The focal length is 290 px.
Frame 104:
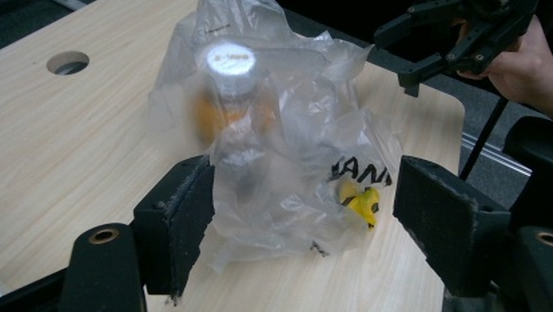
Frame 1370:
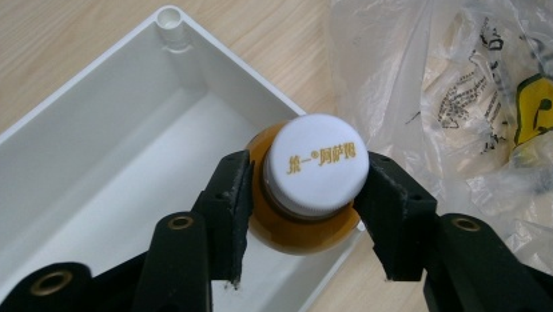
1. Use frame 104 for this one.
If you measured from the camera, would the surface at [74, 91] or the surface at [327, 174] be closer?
The surface at [327, 174]
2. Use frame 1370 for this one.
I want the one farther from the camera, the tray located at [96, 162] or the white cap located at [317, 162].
The tray
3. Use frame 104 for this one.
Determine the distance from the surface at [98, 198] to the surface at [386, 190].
About 12.1 inches
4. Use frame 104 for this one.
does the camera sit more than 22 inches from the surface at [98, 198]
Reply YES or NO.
NO
